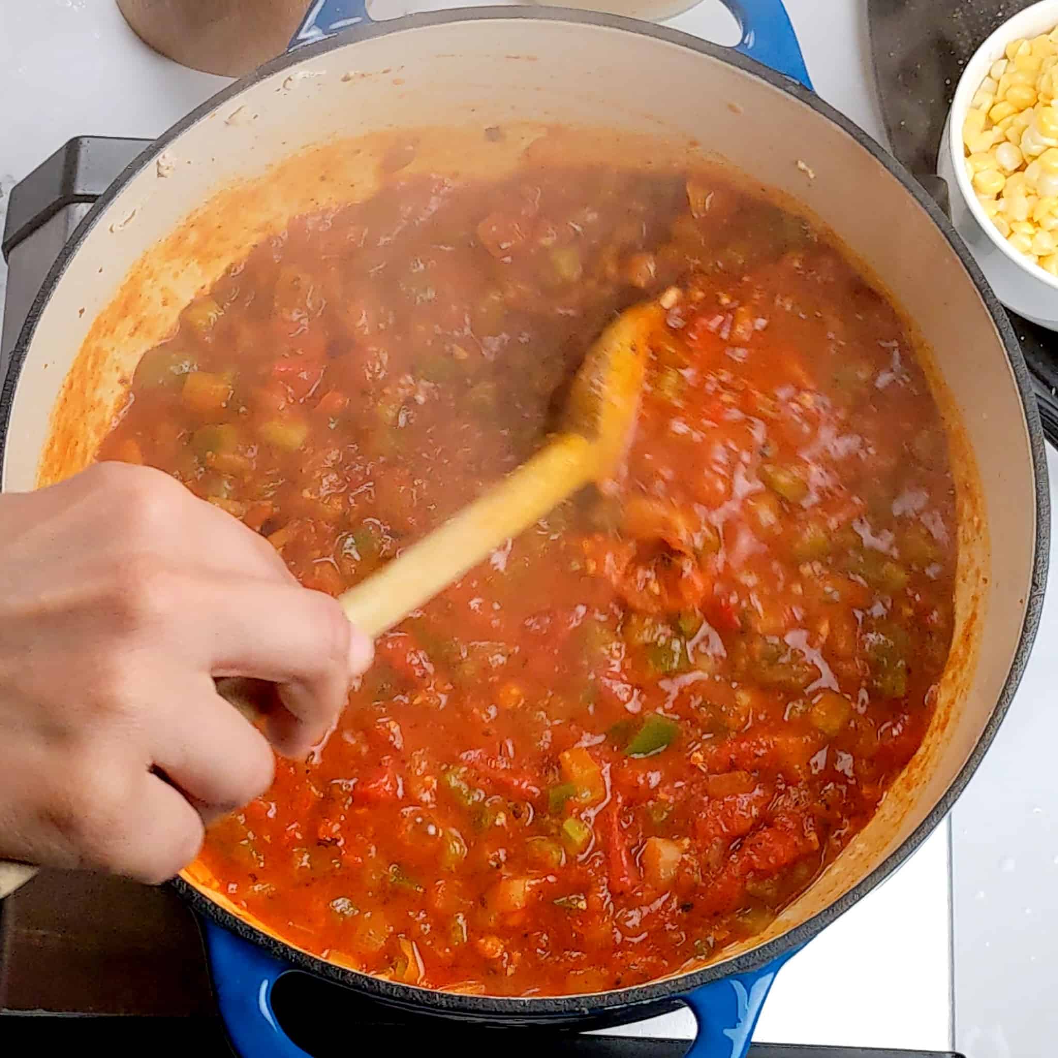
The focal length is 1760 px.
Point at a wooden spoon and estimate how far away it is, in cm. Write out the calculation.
Pixel: (529, 482)
Opposite edges: (364, 632), (669, 301)
Span in pixels = sqrt((669 - 364)^2 + (632 - 301)^2) = 450 px
Real span ≈ 11.5 cm
Distance from the camera = focal length * real span / span in pixels = 1760 * 11.5 / 450 = 45.0 cm
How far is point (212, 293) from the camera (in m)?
0.49
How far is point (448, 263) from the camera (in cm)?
49.4
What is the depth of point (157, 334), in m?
0.48
